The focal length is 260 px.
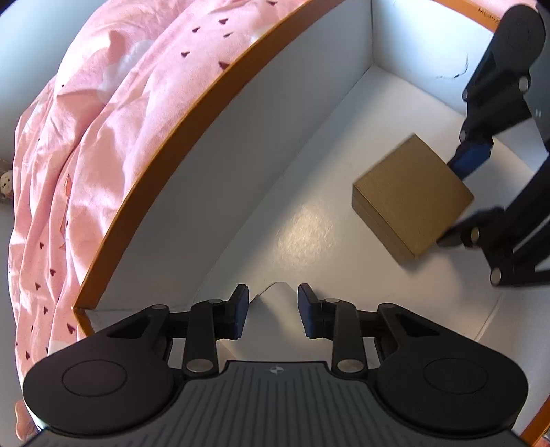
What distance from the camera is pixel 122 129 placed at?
23.6 cm

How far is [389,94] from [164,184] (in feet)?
0.620

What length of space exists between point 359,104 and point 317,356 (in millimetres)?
196

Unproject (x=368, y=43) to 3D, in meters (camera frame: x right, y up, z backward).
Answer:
(0.077, 0.156, -0.163)

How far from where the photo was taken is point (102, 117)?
28.4 centimetres

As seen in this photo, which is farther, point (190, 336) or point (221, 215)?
point (221, 215)

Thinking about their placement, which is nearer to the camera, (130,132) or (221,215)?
(221,215)

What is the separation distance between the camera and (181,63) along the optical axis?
8.08 inches

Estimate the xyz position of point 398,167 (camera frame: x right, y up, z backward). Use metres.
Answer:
(0.067, 0.034, -0.127)

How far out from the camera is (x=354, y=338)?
0.074m

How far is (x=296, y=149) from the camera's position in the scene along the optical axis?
0.616 ft

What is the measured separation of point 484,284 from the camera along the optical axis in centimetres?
13.2

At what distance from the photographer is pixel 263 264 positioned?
0.184 meters

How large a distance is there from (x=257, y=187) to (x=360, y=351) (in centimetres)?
13.6

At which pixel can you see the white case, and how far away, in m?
[271,292], 0.177 m

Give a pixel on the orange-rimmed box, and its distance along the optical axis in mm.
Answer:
[193, 116], 107 mm

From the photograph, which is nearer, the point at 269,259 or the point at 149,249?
the point at 149,249

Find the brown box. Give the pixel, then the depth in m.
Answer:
(412, 203), 0.122 m

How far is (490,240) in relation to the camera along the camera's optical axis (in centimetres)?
7.8

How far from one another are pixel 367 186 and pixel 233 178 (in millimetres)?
79
